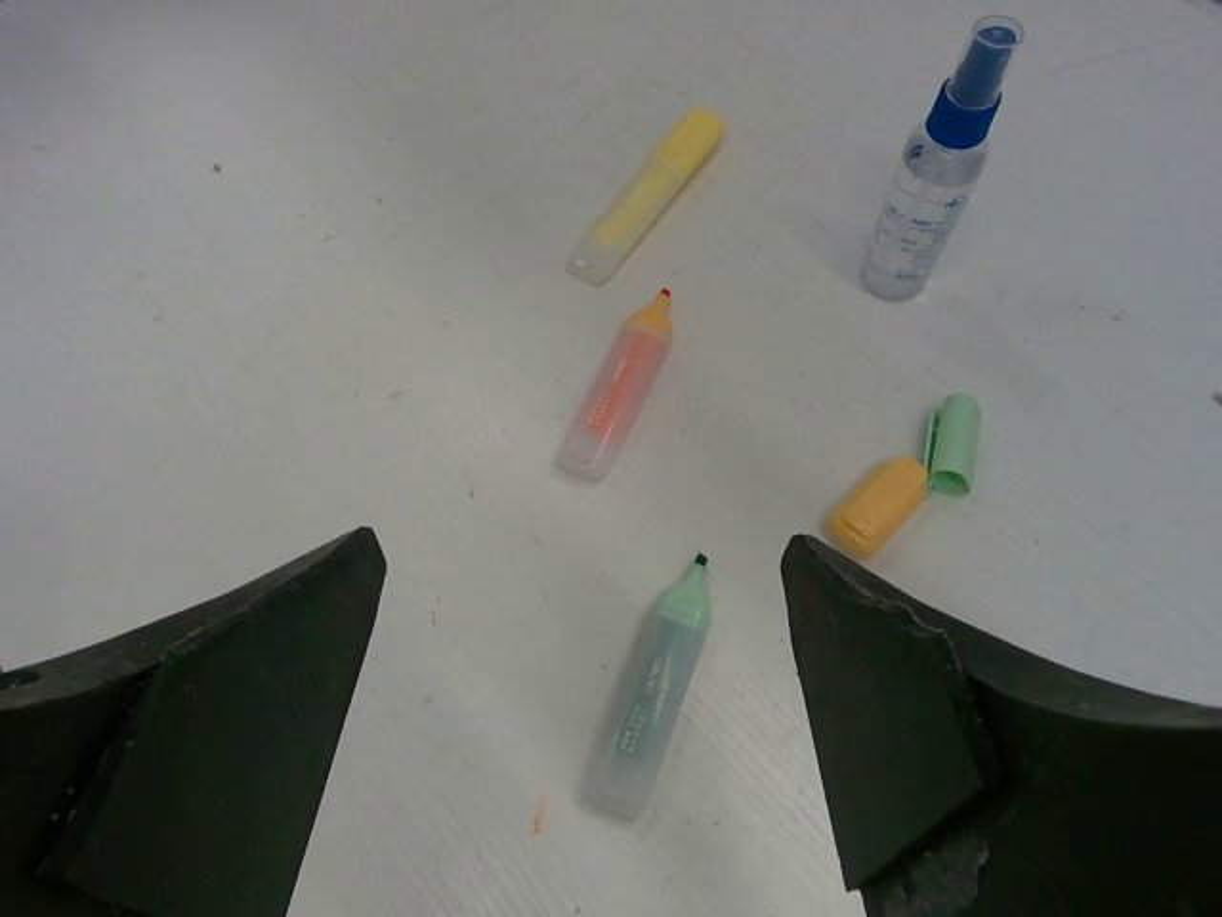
The mint-green marker at pixel 673,640, length end to end, in metres? Leave out the unit. -> 0.105
Quick one: is the mint-green marker at pixel 673,640 under 0.04 m wide? -> yes
I'm wondering how far the yellow marker at pixel 694,138 is from the mint-green marker at pixel 673,640. In metres, please. Leave out the unit. -> 0.261
How far away does the yellow marker at pixel 694,138 sit from the point where this was shot, in metres? Leave out the unit. -> 0.391
What's the z-distance of the mint-green marker at pixel 673,640 from the camera, in metres? Leave out the unit. -> 0.291
